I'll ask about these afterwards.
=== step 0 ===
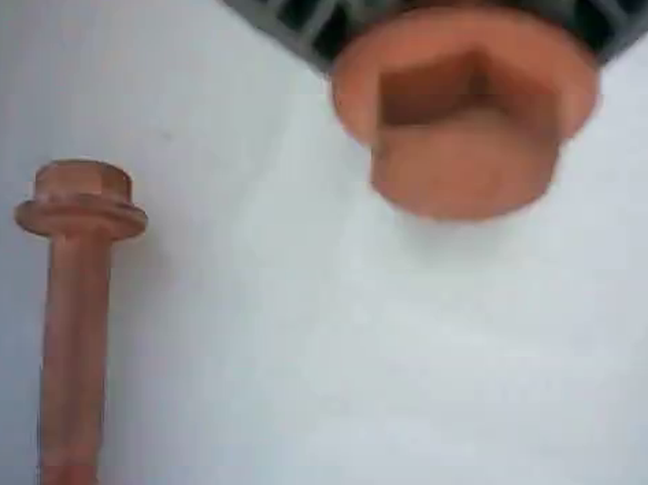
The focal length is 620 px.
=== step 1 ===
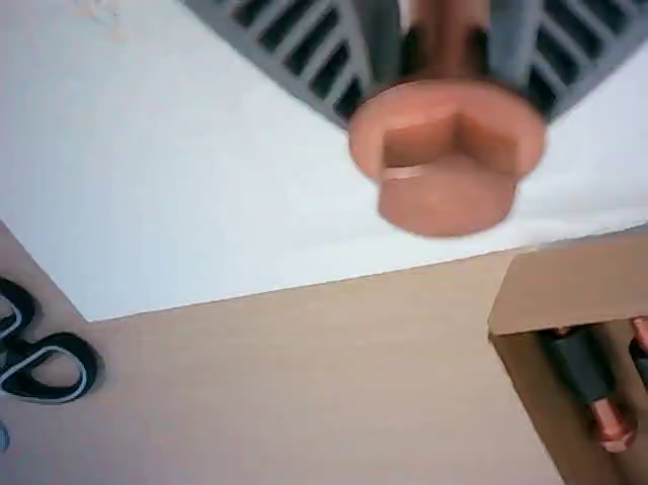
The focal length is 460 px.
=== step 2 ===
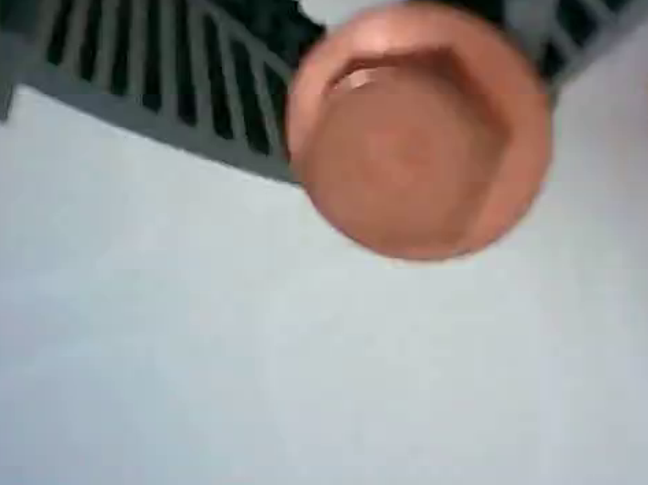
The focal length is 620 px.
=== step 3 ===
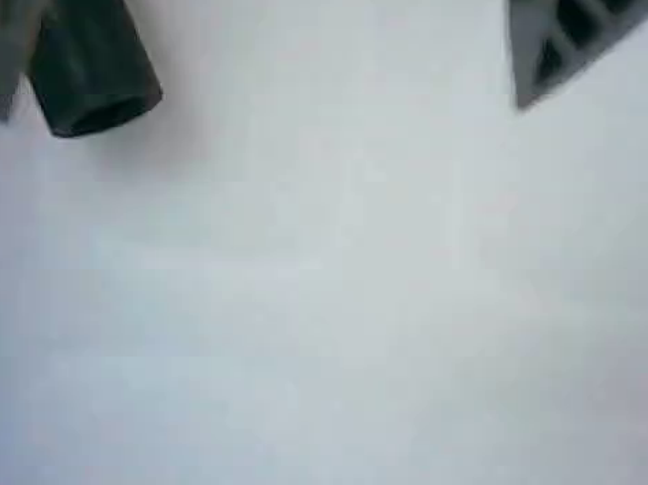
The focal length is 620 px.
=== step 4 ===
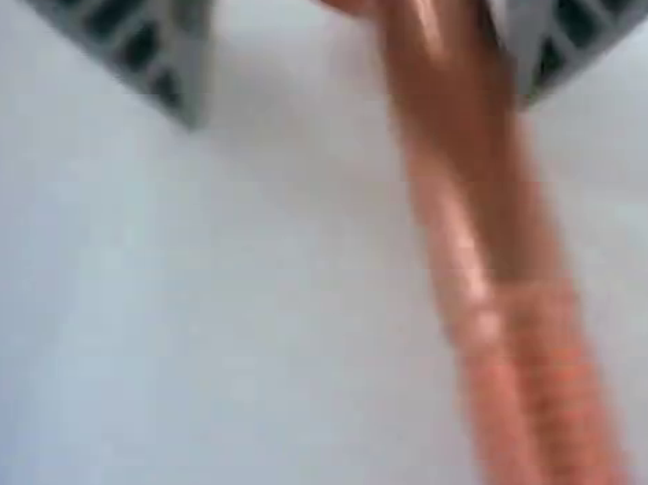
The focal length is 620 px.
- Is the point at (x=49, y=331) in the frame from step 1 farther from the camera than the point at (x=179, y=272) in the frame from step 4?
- yes
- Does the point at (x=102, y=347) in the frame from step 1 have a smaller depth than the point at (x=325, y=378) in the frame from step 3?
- no
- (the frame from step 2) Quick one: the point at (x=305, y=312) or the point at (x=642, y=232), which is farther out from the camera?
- the point at (x=642, y=232)
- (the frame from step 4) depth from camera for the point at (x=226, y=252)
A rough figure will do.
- 6 in
